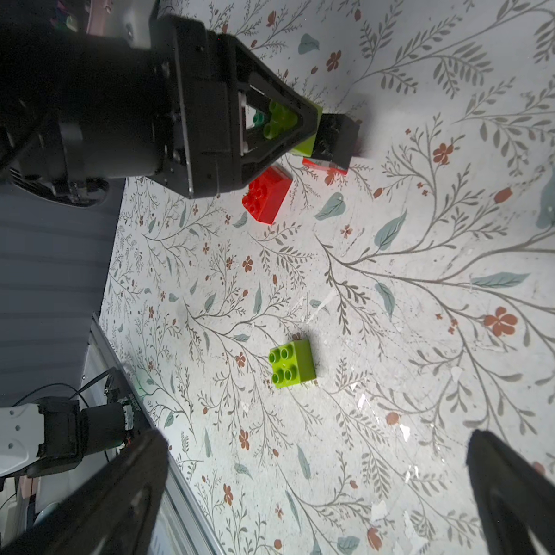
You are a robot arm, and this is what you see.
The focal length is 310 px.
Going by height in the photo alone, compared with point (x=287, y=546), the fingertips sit higher.
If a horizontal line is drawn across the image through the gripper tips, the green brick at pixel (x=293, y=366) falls above it.
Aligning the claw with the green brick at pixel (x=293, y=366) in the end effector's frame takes 0.025 meters left and 0.092 meters down.
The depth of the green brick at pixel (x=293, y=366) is 0.257 meters.
